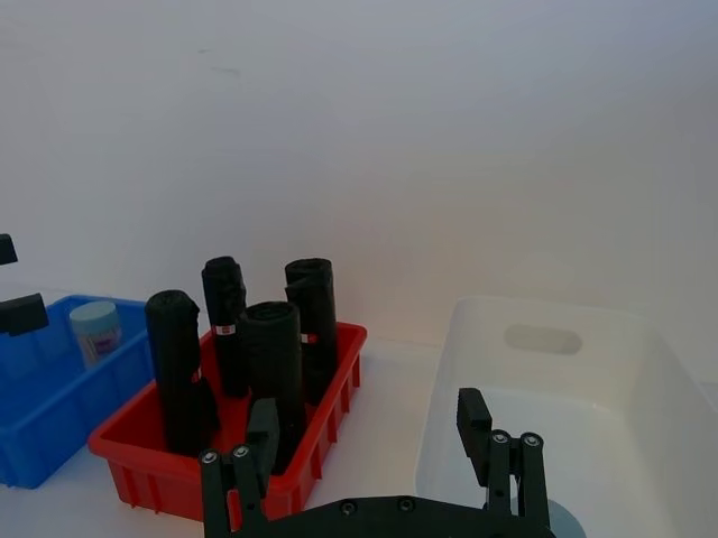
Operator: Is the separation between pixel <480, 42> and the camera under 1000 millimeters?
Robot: Yep
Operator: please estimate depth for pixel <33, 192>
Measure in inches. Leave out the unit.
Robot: 27.5
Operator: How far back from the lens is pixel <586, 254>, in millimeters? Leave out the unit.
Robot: 510
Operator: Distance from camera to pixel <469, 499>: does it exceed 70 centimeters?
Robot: Nope
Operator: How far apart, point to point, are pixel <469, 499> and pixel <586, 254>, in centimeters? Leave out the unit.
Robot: 30.5
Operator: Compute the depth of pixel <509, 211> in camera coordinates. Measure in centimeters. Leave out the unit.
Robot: 51.6
